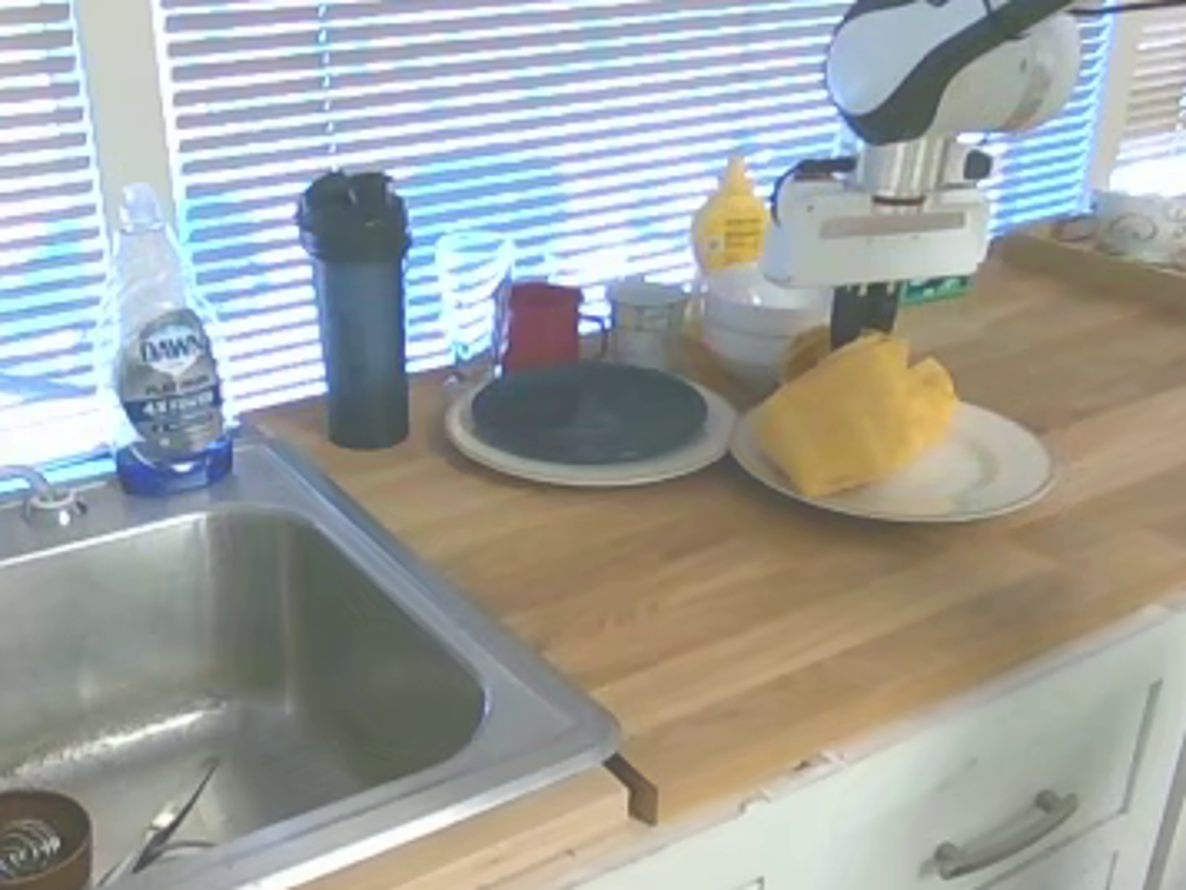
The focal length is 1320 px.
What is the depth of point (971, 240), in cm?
105.5
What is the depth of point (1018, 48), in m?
0.86
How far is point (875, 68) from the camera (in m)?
0.84
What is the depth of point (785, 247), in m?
0.99
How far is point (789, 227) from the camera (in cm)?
98.9
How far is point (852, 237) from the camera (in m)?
1.01
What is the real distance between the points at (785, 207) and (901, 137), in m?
0.14
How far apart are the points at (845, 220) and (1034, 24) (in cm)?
24.9
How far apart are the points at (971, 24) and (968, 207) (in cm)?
27.7
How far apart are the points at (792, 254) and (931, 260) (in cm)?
13.4
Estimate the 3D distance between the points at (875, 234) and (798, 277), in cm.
7.2
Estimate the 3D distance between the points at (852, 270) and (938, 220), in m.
0.09
